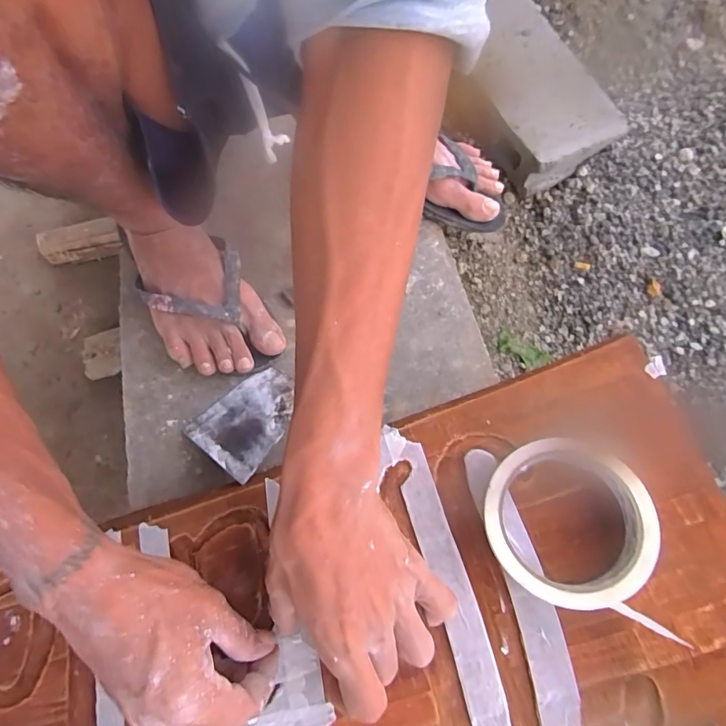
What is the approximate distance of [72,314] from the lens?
3.249 feet

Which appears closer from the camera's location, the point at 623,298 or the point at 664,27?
the point at 623,298

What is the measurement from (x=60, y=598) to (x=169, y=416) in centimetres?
21.1

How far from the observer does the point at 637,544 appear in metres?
0.269

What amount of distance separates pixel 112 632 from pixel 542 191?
93.9cm

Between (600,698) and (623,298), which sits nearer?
(600,698)

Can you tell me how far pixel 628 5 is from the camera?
3.327 feet

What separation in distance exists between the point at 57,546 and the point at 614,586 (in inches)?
11.96

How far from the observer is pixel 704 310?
0.784 meters

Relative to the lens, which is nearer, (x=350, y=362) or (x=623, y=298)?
(x=350, y=362)

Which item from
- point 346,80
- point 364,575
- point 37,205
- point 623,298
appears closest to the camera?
point 346,80

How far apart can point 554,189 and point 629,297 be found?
0.844 ft

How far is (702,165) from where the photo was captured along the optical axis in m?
0.839

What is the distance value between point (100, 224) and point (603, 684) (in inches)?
44.21

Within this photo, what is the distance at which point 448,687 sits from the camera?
28.3 centimetres

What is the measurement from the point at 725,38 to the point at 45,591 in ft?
4.536

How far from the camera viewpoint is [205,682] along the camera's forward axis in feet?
0.796

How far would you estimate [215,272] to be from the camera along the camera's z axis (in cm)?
43.0

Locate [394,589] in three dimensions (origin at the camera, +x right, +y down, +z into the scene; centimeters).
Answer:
(1.7, 12.6, 25.5)

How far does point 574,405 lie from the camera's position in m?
0.322

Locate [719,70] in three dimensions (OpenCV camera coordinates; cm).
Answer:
(70.9, -58.3, 90.7)

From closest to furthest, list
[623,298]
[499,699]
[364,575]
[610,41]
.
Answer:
[364,575] < [499,699] < [623,298] < [610,41]

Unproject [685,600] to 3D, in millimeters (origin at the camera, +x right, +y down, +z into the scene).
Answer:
(193, 142, 272)
